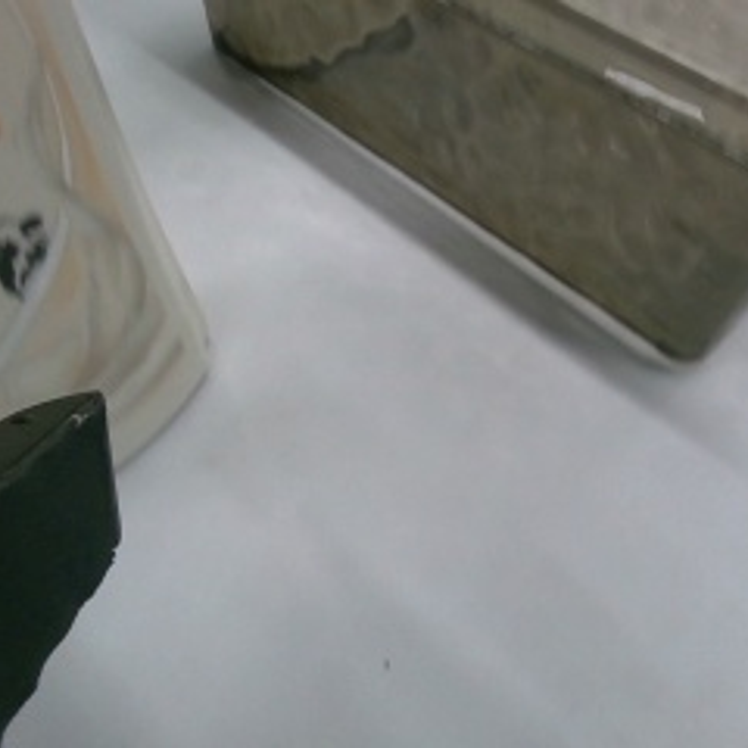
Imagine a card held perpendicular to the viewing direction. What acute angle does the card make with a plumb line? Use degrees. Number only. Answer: 59
